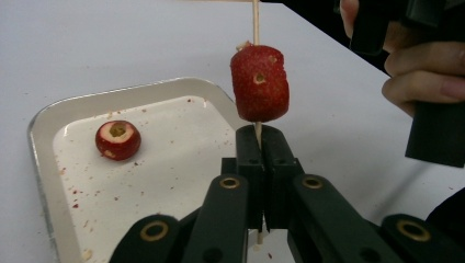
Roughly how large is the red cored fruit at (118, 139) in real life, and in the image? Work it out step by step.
Physical size ≈ 2.9 cm
Edges: (118, 121), (118, 160)
Size in the image = 160 - 121 = 39 px
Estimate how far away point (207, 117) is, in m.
0.223
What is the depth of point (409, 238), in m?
0.050
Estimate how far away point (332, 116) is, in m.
0.278
